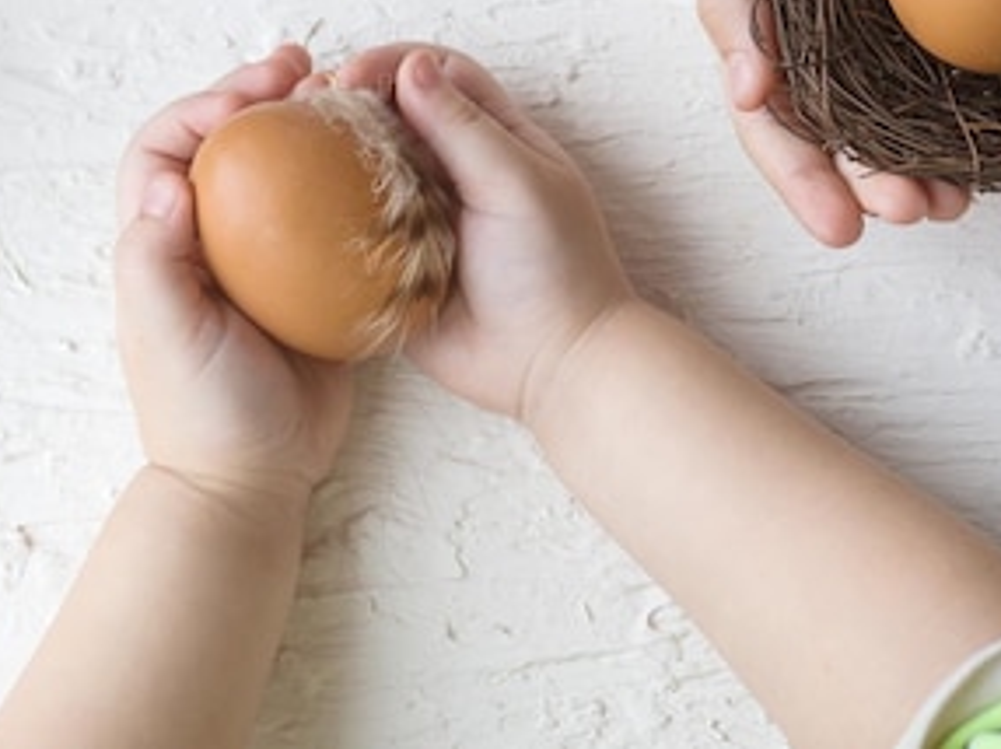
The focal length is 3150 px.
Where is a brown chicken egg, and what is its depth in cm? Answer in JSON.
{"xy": [327, 222], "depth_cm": 64.9}
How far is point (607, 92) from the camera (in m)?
0.718
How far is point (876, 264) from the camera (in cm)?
70.7
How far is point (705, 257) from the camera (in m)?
0.711
